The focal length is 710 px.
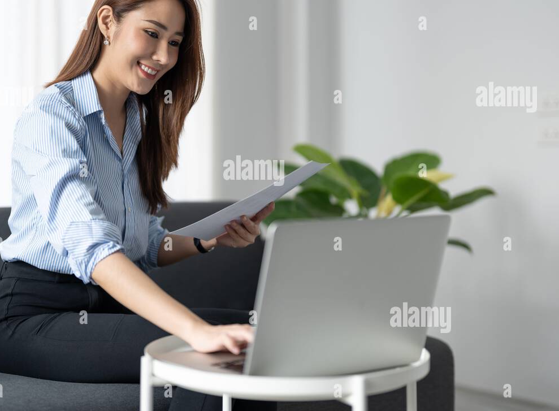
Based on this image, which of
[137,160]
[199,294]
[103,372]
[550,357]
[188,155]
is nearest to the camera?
[103,372]

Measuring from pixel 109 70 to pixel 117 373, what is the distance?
68 centimetres

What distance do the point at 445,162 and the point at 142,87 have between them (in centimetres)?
199

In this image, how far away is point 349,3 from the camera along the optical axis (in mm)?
3793

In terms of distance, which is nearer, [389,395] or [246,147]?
[389,395]

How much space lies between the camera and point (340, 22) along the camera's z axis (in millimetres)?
3849

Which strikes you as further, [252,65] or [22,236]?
[252,65]

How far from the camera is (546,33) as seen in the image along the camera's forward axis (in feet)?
9.42

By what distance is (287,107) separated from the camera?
389 centimetres

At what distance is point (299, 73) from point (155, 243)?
2.26 meters

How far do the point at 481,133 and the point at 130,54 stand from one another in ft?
6.50

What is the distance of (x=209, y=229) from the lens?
4.67 ft

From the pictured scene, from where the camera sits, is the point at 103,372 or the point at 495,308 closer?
the point at 103,372

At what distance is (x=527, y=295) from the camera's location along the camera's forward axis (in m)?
2.95

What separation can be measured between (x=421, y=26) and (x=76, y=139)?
2338 millimetres

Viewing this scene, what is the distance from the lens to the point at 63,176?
4.17 ft

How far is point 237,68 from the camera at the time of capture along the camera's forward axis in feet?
12.1

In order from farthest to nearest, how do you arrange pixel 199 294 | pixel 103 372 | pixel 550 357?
pixel 550 357
pixel 199 294
pixel 103 372

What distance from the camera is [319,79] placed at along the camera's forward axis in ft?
12.7

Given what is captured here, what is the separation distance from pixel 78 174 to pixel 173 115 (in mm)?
494

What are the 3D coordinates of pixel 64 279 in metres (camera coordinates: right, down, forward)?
(-0.45, 0.16, 1.49)

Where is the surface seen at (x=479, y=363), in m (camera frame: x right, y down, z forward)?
(0.87, 0.69, 3.14)

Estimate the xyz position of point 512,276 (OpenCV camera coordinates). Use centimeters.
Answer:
(97, 30, 300)
